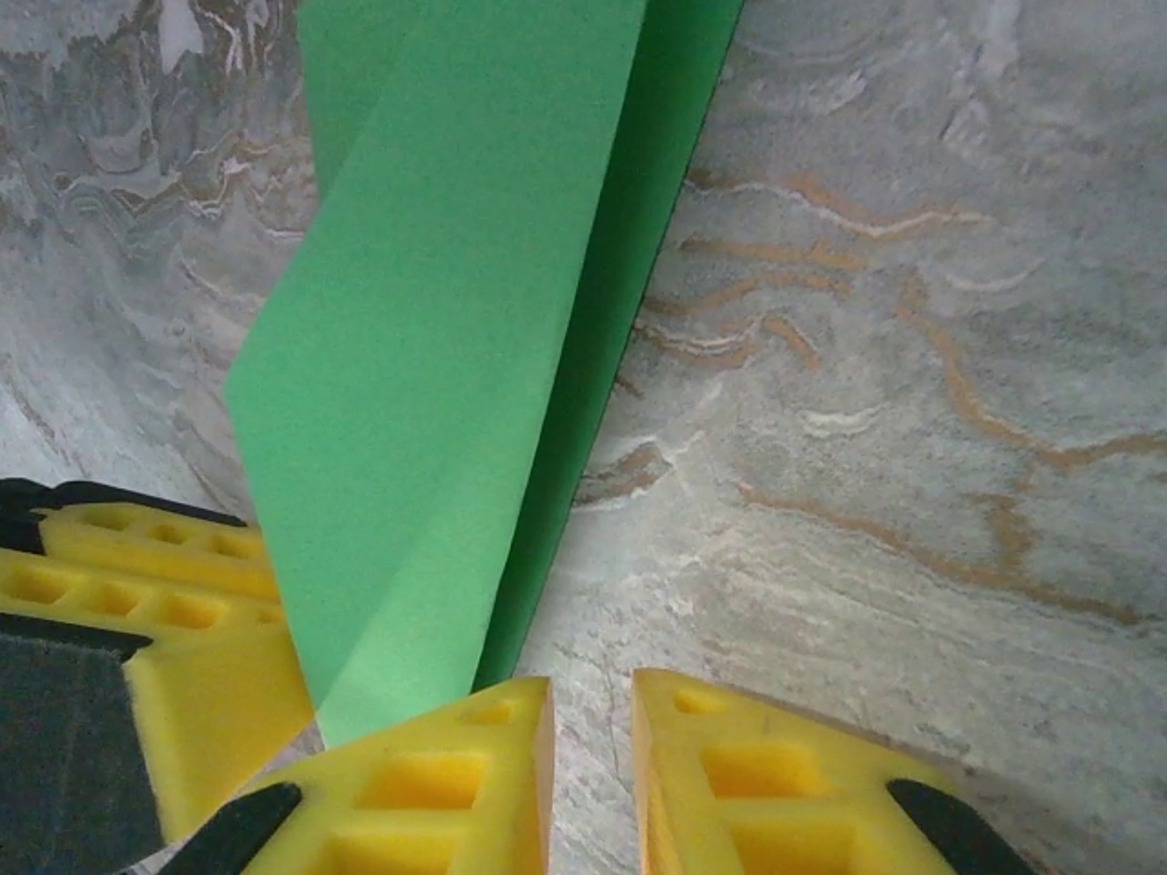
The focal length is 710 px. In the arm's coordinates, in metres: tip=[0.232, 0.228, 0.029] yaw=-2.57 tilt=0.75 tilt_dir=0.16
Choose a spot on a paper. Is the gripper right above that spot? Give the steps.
Paper: at (529, 86)
Spot straight below the gripper: (661, 663)
Offset right in the image ≈ 0.000 m
Offset up in the image ≈ 0.075 m
Image right, in the arm's axes = (cos(yaw), sin(yaw)) = (cos(-2.57), sin(-2.57)) = (-0.841, -0.541)
Image up, in the arm's axes = (-sin(yaw), cos(yaw)) = (0.541, -0.841)
Move = offset right × image right + offset up × image up = 0.000 × (-0.841, -0.541) + 0.075 × (0.541, -0.841) = (0.041, -0.063) m
Goal = tip + move = (0.232, 0.228) + (0.041, -0.063) = (0.273, 0.165) m
Length of the move = √(0.041² + (-0.063)²) = 0.075 m
Lined up (within 0.02 m)? 0.075 ≥ 0.02, so no
